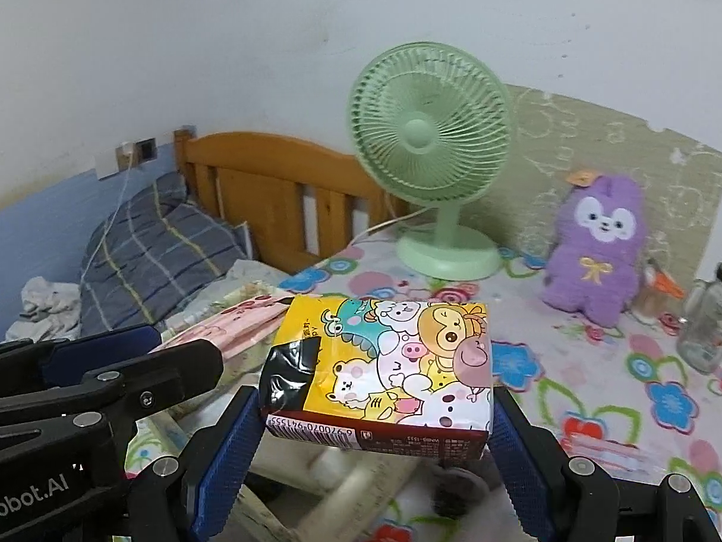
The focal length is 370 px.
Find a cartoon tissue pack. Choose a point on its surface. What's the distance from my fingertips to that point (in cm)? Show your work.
Where the fingertips would meet: at (375, 398), depth ≈ 12.9 cm
Cartoon tissue pack: at (385, 368), depth ≈ 11.1 cm
Ahead = object depth - fingertip depth = 11.1 - 12.9 = -1.8 cm
Right of the fingertips ≈ 0.3 cm
Down from the fingertips ≈ -1.5 cm
Distance = √(ahead² + right² + down²) = √((-1.8)² + 0.3² + (-1.5)²) = 2.4 cm
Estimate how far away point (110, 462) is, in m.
0.06
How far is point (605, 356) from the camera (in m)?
0.39
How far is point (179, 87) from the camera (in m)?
1.05
